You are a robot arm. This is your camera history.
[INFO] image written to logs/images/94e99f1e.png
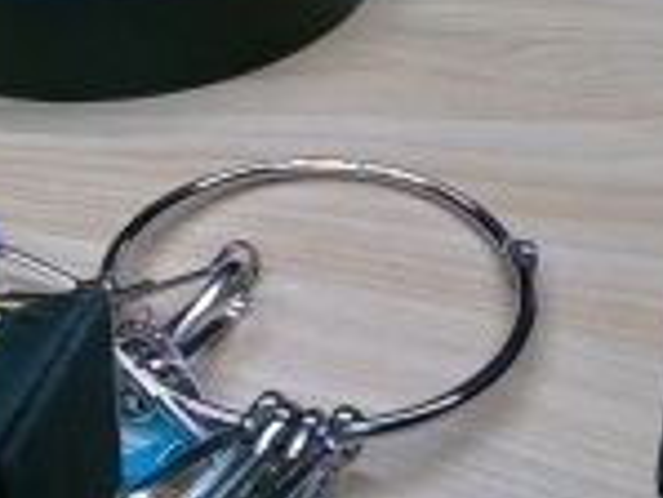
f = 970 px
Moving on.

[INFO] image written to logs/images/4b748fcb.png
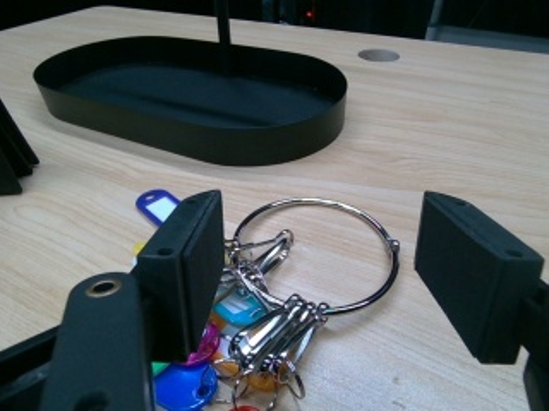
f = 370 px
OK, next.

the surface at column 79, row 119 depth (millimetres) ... 312
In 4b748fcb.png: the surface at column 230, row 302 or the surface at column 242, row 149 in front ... surface at column 230, row 302
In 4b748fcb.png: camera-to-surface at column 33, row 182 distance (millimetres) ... 257
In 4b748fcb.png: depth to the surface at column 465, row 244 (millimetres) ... 81
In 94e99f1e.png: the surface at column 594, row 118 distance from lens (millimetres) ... 239
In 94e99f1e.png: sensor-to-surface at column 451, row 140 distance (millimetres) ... 235
